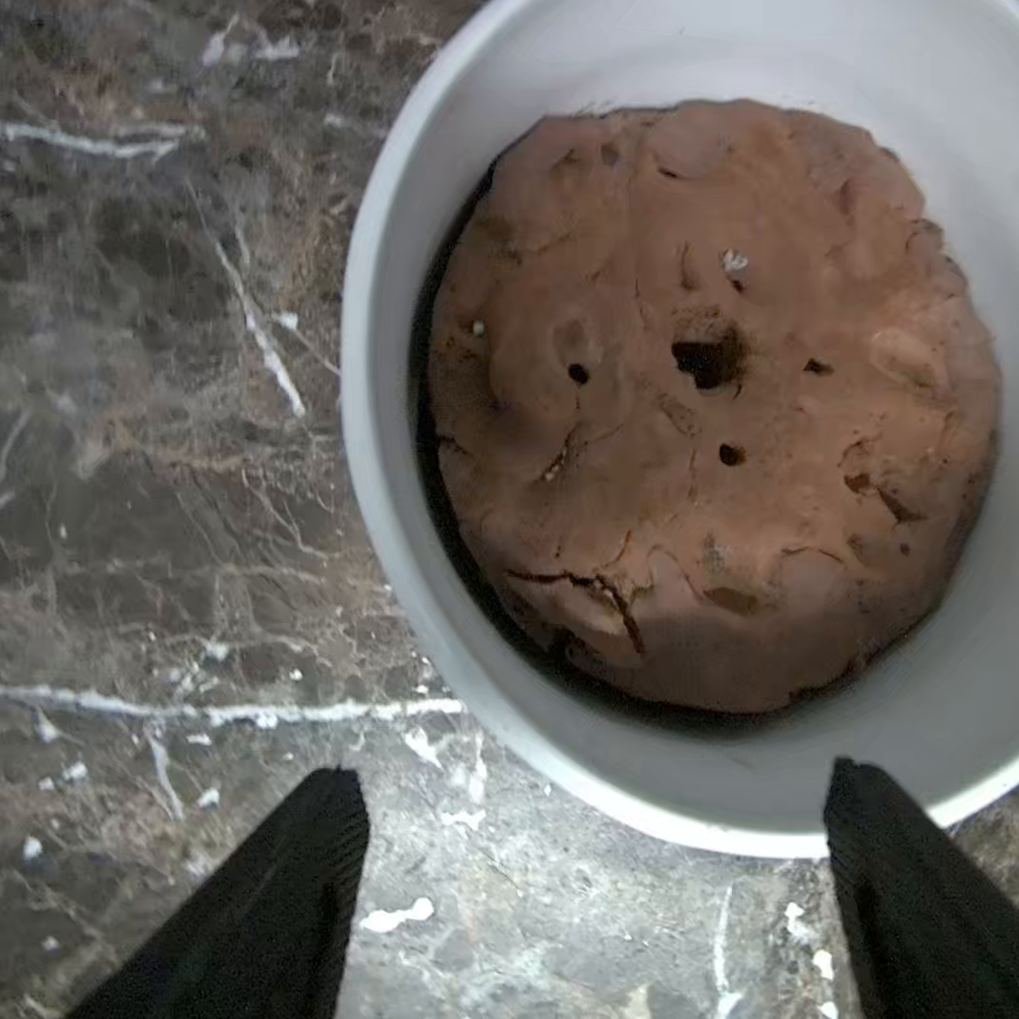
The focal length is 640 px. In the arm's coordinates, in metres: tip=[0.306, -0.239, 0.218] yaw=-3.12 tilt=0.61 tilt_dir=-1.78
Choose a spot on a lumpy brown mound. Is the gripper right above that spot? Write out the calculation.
Lumpy brown mound: at (715, 381)
Going straight down, the gripper lands at: (527, 605)
Error right in the image: about 0.047 m
Error up in the image: about 0.073 m
Image right, in the arm's axes = (cos(yaw), sin(yaw)) = (cos(-3.12), sin(-3.12)) = (-1.000, -0.022)
Image up, in the arm's axes = (-sin(yaw), cos(yaw)) = (0.022, -1.000)
Move = error right * image right + error up * image up = 0.047 * (-1.000, -0.022) + 0.073 * (0.022, -1.000) = (-0.045, -0.074) m
Target = tip + move = (0.306, -0.239) + (-0.045, -0.074) = (0.261, -0.313) m
Distance to move = sqrt((-0.045)^2 + (-0.074)^2) = 0.087 m
Lined up (within 0.02 m)? 0.087 >= 0.02, so no
